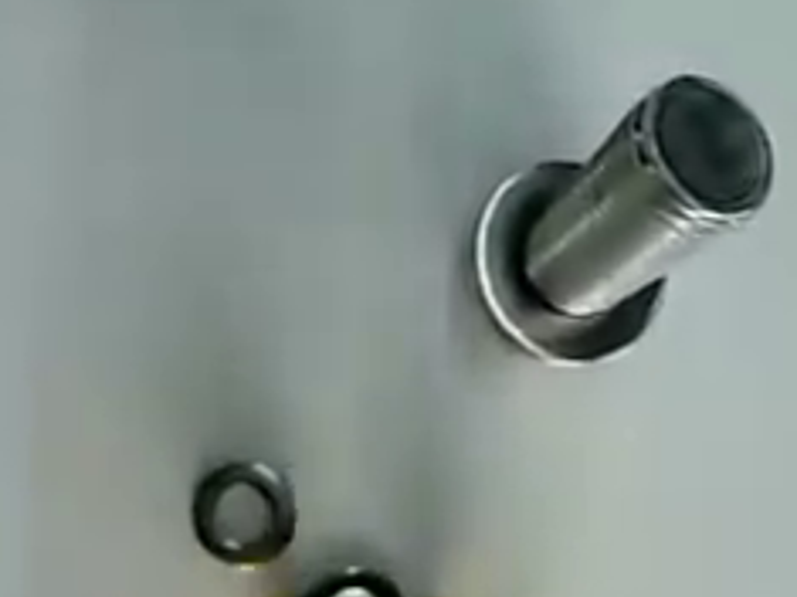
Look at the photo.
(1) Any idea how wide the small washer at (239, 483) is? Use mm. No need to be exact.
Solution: About 18 mm.
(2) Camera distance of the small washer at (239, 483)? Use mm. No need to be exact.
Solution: About 127 mm.
